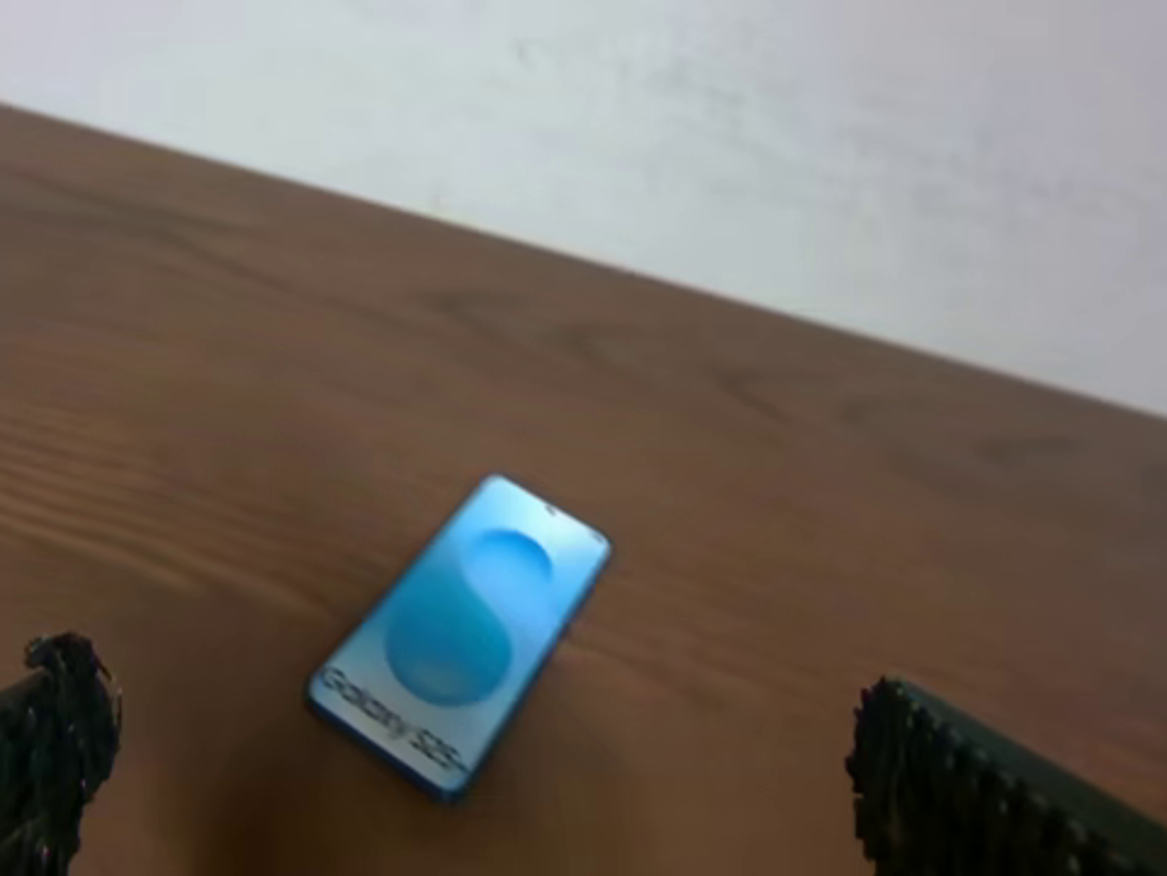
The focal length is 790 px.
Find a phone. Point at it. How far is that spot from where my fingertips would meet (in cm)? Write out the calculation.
Where the fingertips would meet: at (477, 718), depth ≈ 9.5 cm
Phone: at (421, 682), depth ≈ 32.4 cm
Forward = object depth - fingertip depth = 32.4 - 9.5 = 22.9 cm
Right of the fingertips ≈ -2.5 cm
Down from the fingertips ≈ 6.6 cm
Distance = √(forward² + right² + down²) = √(22.9² + (-2.5)² + 6.6²) = 24.0 cm
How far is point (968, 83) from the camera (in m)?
0.481
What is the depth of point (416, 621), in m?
0.344
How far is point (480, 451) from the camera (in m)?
0.435
